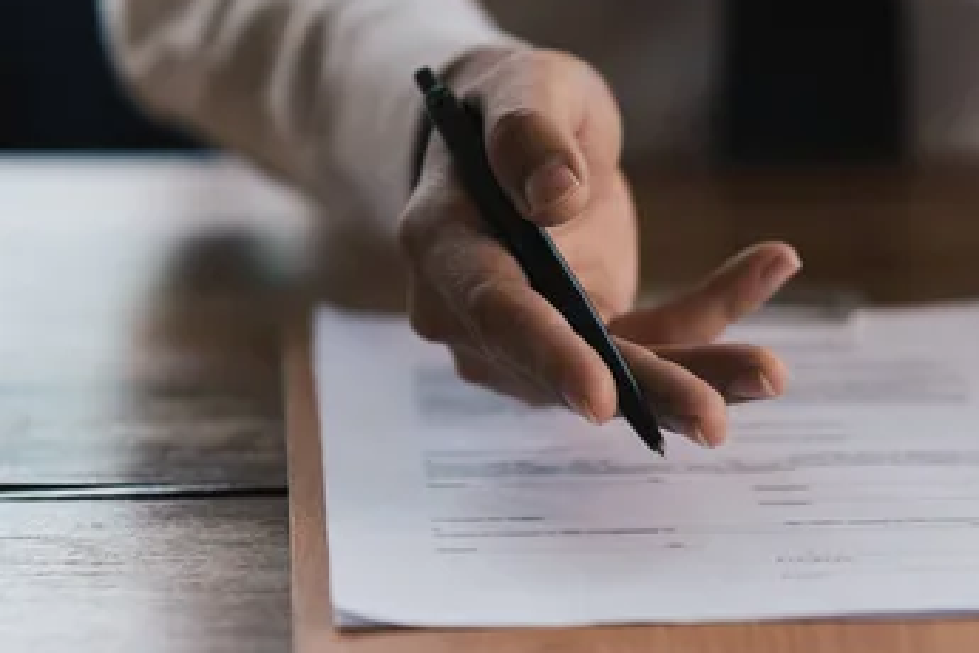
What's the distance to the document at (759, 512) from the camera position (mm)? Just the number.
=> 989
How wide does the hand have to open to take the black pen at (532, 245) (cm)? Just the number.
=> 1
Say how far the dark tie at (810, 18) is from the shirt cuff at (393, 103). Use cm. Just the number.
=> 30
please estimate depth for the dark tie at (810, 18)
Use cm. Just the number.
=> 149
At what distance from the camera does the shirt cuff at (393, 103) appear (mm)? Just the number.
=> 1222
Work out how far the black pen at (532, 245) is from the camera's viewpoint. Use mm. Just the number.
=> 1030
